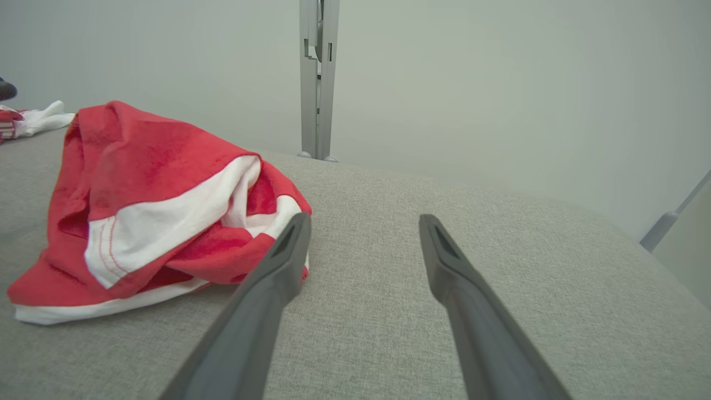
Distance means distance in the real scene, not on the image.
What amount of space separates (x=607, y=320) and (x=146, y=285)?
1.145 ft

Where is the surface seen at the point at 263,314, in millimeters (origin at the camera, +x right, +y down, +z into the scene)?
(-23, 29, 68)

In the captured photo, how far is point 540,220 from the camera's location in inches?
13.45

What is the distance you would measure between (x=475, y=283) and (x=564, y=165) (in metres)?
0.772

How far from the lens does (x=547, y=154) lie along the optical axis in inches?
25.93

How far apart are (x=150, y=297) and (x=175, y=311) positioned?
20 millimetres

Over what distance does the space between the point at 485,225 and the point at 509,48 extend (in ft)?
1.472

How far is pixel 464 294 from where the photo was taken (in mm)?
73

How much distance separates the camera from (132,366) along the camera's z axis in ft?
0.509

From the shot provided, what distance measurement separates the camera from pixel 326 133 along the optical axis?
0.693m

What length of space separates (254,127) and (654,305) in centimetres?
76.2

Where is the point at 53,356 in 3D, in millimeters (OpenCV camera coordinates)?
(-182, 95, 153)

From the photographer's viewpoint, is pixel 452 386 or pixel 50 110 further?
pixel 50 110

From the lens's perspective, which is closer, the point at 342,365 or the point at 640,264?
the point at 342,365

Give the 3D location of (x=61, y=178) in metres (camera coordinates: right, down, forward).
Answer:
(-0.236, -0.016, 0.210)

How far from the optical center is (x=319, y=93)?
2.113ft

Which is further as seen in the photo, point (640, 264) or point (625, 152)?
point (625, 152)

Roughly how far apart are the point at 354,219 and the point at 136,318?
0.190m

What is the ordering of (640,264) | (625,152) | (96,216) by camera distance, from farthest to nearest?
1. (625,152)
2. (640,264)
3. (96,216)

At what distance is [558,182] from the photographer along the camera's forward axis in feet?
2.270

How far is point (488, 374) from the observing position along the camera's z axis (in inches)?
2.22

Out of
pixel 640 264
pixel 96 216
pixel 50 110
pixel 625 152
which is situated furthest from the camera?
pixel 625 152

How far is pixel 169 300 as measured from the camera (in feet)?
0.622
